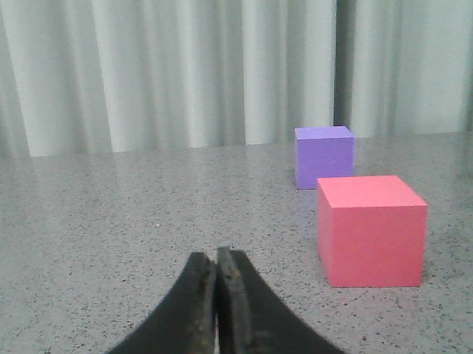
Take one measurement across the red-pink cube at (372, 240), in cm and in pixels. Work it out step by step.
Physical size ≈ 8.2 cm
Opposite edges: (372, 176), (372, 286)
Size in pixels = 286 − 176 = 110 px
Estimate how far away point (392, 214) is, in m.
0.27
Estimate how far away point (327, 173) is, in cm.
47.0
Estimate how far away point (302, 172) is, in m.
0.47
